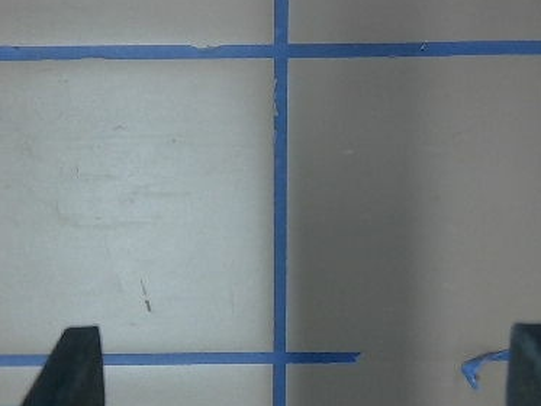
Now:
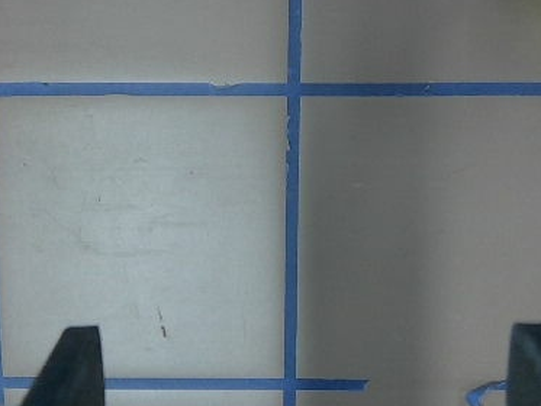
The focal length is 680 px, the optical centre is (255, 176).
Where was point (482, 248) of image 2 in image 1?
[478, 216]
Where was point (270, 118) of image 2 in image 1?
[256, 81]
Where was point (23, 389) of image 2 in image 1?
[5, 368]
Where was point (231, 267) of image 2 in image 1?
[217, 239]
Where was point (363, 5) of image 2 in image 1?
out of view
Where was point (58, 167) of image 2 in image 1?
[33, 136]
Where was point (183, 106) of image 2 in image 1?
[163, 70]
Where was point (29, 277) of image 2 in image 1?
[6, 252]
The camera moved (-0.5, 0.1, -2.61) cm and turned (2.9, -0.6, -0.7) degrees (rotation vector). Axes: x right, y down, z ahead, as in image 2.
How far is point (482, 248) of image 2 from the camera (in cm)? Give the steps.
In image 1: (478, 216)
Lens distortion: small
With the camera's turn undone = (478, 216) rotated by (-2.9, 0.6, 0.7) degrees = (486, 254)
Shift in y = 254 − 248 = 6 px, too small to triangulate
Depth ≈ 53.3 cm
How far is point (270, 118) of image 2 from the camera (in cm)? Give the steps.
In image 1: (256, 81)
Lens distortion: small
With the camera's turn undone = (256, 81) rotated by (-2.9, 0.6, 0.7) degrees = (264, 116)
Shift in x = 264 − 270 = -6 px, too small to triangulate
Depth ≈ 51.8 cm
